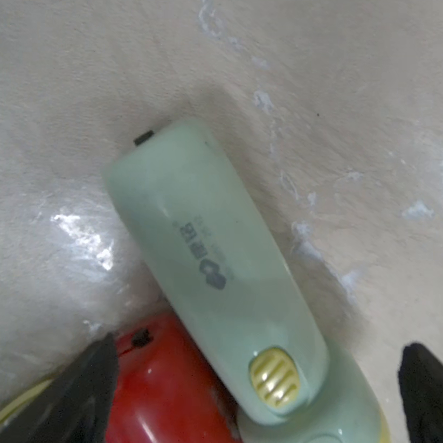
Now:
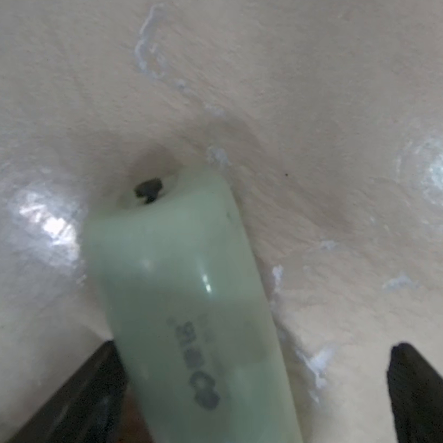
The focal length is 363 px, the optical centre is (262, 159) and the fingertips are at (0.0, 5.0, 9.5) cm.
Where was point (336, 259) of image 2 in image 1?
[361, 189]
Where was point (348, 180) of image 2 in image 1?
[369, 119]
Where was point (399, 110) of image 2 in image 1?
[410, 60]
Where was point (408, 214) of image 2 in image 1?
[422, 150]
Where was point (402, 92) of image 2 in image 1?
[412, 46]
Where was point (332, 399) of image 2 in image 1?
[361, 315]
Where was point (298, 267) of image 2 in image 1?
[330, 194]
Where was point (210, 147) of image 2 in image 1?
[257, 91]
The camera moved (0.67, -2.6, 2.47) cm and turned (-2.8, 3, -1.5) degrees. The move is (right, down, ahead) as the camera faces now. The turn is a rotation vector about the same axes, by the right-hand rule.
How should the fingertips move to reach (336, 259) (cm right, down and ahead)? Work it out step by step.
In image 1: (361, 189)
Lens distortion: small
Without the rotation = (361, 189) rotated by (2.8, -3, 1.5) degrees = (340, 173)
Shift in y = 173 - 259 = -86 px
Pixels from centre = 173 - 159 = 14 px
Depth = (focal length * move down - pixels from centre * move ahead) / shift = (363 * (-2.6) - 14 * 2.47) / (-86) = (-943.8 - 34.58) / (-86) = -978.38 / (-86) = 11.4 cm
Right of the camera = (x - centre x) * depth / focal length = (336 - 262) * 11.4 / 363 = 2.3 cm
Down from the camera = (y - centre y) * depth / focal length = (259 - 159) * 11.4 / 363 = 3.1 cm
Offset = (right, down, depth) - fingertips = (2.3, 3.1, 11.4) - (0.0, 5.0, 9.5) = (2.3, -1.9, 1.9) cm
Between the fingers? no
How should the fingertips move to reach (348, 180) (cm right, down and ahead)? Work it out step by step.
In image 1: (369, 119)
Lens distortion: small
Without the rotation = (369, 119) rotated by (2.8, -3, 1.5) degrees = (350, 104)
Shift in y = 104 - 180 = -76 px
Pixels from centre = 104 - 159 = -55 px
Depth = (focal length * move down - pixels from centre * move ahead) / shift = (363 * (-2.6) - (-55) * 2.47) / (-76) = (-943.8 - (-135.85)) / (-76) = -807.95 / (-76) = 10.6 cm
Right of the camera = (x - centre x) * depth / focal length = (348 - 262) * 10.6 / 363 = 2.5 cm
Down from the camera = (y - centre y) * depth / focal length = (180 - 159) * 10.6 / 363 = 0.6 cm
Offset = (right, down, depth) - fingertips = (2.5, 0.6, 10.6) - (0.0, 5.0, 9.5) = (2.5, -4.4, 1.1) cm
Between the fingers? no
